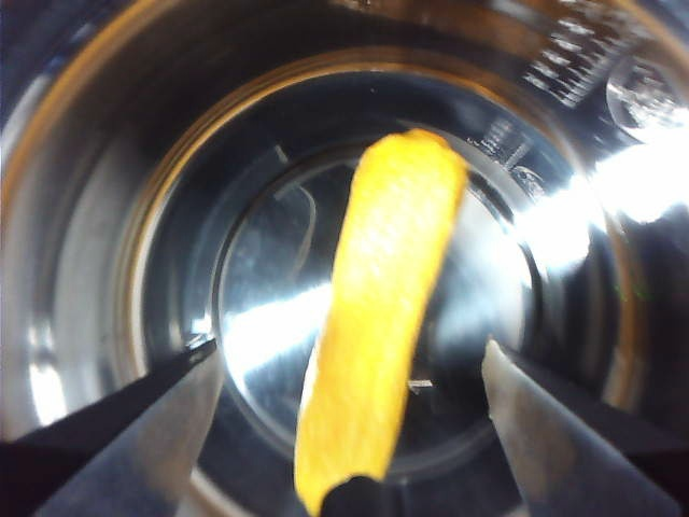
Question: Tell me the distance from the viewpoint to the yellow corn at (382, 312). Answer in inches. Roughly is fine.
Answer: 6 in from the camera.

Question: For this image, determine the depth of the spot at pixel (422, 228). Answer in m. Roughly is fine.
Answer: Its depth is about 0.15 m.

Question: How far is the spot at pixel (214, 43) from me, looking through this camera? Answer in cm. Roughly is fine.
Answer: 15 cm from the camera.

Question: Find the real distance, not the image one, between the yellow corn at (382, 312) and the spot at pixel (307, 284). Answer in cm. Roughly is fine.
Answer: Straight line: 7 cm.

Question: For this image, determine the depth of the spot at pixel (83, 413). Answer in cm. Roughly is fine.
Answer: Approximately 9 cm.

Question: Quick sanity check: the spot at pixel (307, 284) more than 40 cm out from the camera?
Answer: no

